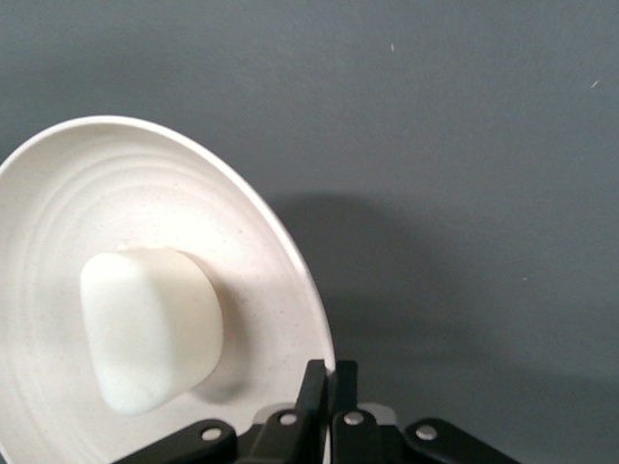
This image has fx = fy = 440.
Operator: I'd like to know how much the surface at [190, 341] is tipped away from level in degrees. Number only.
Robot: 83
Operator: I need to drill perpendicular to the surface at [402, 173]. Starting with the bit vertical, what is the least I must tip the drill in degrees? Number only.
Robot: 0
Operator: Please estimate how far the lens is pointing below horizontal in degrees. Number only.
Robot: 69
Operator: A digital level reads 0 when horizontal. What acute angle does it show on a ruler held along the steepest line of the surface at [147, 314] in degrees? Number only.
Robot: 19
